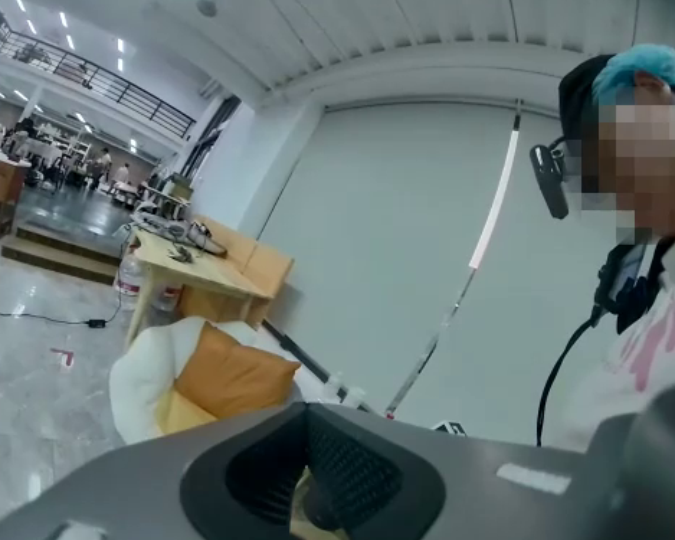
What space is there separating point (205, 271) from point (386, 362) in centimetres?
108.9

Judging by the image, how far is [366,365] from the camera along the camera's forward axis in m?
1.129

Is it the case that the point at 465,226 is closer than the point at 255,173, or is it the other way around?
the point at 465,226

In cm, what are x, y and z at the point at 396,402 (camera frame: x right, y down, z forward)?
(32.0, 66.2, 98.0)

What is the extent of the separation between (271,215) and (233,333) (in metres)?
1.339

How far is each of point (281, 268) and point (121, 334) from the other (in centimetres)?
128.8

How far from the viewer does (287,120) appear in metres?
2.072

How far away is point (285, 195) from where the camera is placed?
6.604ft

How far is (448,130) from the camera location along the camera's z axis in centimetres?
132.2

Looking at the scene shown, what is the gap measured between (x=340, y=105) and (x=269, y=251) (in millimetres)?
1727

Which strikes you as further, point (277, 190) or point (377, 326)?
point (277, 190)

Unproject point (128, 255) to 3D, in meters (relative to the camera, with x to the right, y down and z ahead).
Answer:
(-1.714, -0.182, 1.337)

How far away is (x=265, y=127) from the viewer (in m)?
2.310

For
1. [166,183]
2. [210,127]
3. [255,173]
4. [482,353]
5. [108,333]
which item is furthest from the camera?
[210,127]

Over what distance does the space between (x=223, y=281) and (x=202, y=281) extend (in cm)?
13.7

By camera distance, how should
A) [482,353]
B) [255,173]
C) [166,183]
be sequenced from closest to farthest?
[482,353], [255,173], [166,183]

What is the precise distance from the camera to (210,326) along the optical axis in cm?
95.7

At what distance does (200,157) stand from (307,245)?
530.5cm

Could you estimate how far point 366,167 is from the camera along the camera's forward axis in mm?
1582

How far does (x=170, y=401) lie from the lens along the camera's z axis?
0.677 meters

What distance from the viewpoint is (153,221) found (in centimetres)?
117.7

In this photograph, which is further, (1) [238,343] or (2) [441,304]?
(2) [441,304]

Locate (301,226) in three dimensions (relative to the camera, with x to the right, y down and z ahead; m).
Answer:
(-0.286, -0.355, 1.750)
